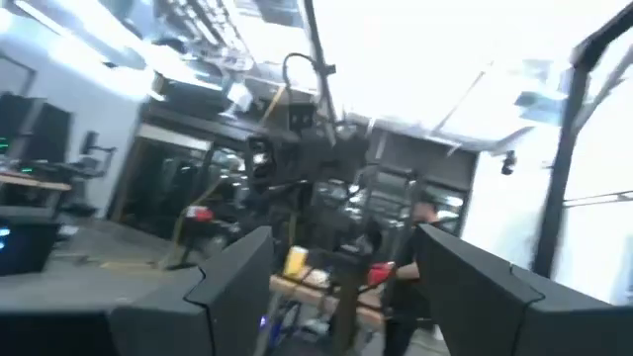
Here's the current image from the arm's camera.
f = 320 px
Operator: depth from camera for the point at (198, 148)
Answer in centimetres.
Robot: about 549.3 centimetres
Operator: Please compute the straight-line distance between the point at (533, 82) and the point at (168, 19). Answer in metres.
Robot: about 3.859 metres
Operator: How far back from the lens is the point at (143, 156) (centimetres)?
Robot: about 547.2 centimetres
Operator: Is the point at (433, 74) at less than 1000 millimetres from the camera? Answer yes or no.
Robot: no
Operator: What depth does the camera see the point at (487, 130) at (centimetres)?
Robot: about 436.1 centimetres
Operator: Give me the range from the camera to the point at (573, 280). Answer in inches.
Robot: about 149.9 inches
